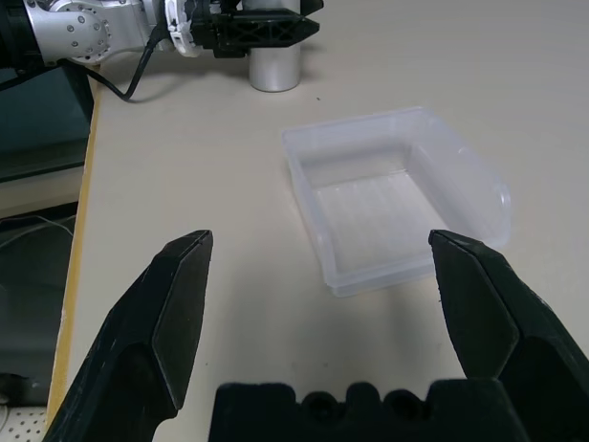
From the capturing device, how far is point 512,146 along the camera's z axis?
288 mm

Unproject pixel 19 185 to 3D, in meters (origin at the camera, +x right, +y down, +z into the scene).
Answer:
(-1.028, -0.134, 1.385)

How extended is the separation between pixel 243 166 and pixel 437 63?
266 mm

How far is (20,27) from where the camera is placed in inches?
11.39

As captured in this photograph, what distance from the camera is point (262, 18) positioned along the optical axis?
307 mm

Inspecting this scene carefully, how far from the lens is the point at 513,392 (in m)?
0.080

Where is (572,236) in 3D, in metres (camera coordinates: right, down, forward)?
(0.162, 0.009, 0.220)

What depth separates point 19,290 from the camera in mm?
404

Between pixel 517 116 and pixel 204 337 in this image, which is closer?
pixel 204 337

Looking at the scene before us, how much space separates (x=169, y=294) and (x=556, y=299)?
193 millimetres

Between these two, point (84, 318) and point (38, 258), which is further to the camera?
point (38, 258)

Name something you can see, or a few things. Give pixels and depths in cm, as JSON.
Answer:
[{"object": "box", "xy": [373, 208], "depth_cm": 24.5}]

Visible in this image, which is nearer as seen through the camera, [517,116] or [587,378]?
[587,378]

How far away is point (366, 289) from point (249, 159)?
0.143m

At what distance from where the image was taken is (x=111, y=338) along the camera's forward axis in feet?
0.242

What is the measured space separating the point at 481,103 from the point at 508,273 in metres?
0.297

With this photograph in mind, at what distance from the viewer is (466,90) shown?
0.360 meters

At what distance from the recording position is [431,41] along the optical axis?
46.2 cm
